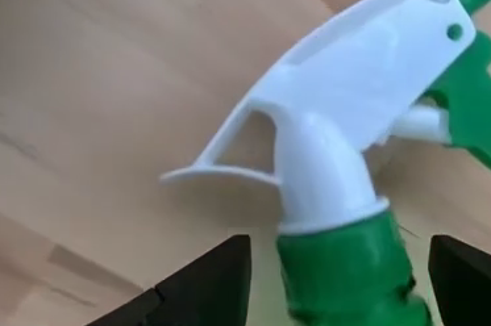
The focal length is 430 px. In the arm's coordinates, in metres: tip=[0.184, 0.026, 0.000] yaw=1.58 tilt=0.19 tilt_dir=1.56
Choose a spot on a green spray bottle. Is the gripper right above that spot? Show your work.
Green spray bottle: pixel (361, 297)
Where the gripper would land: (344, 258)
Gap right in the image ~ -0.002 m
Gap up in the image ~ 0.002 m
Image right, in the arm's axes = (cos(yaw), sin(yaw)) = (cos(1.58), sin(1.58)) = (-0.009, 1.000)
Image up, in the arm's axes = (-sin(yaw), cos(yaw)) = (-1.000, -0.009)
Move = gap right * image right + gap up * image up = -0.002 * (-0.009, 1.000) + 0.002 * (-1.000, -0.009) = (-0.002, -0.002) m
Goal = tip + move = (0.184, 0.026) + (-0.002, -0.002) = (0.182, 0.024) m
Distance to move = sqrt((-0.002)**2 + (-0.002)**2) = 0.003 m
Lined up (within 0.02 m)? 0.003 < 0.02, so yes
